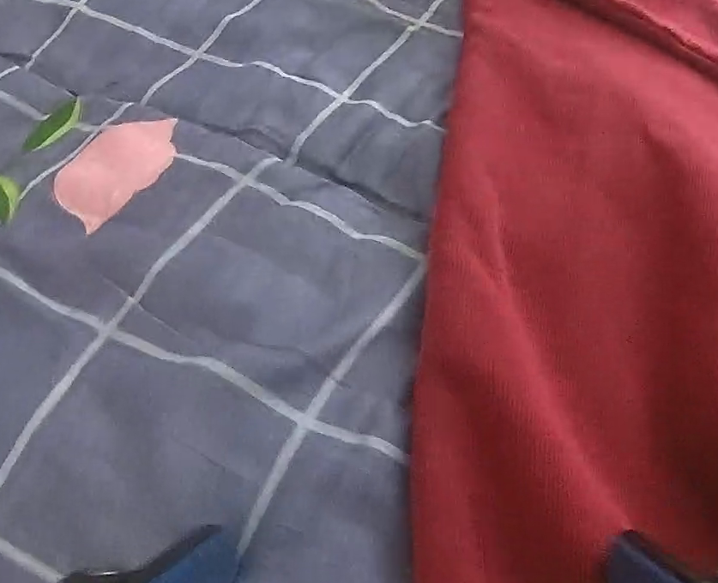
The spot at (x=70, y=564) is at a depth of 14 centimeters.
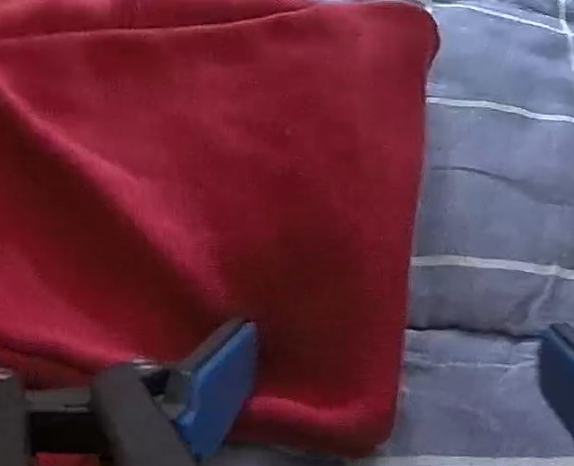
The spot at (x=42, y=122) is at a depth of 19 centimeters.
